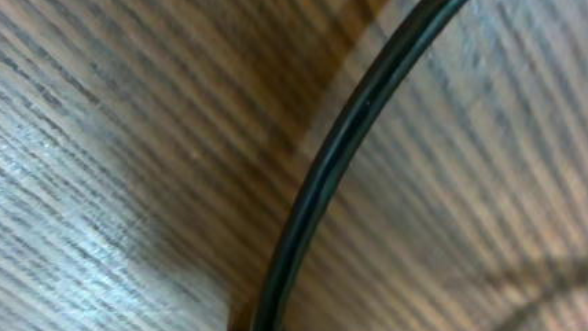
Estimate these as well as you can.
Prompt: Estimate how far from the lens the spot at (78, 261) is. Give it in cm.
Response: Looks like 8.2 cm.

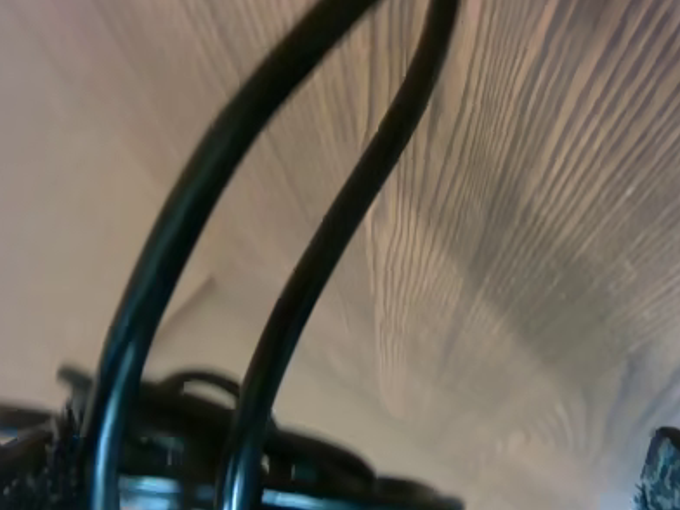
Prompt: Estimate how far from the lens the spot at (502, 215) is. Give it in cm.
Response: Looks like 24.6 cm.

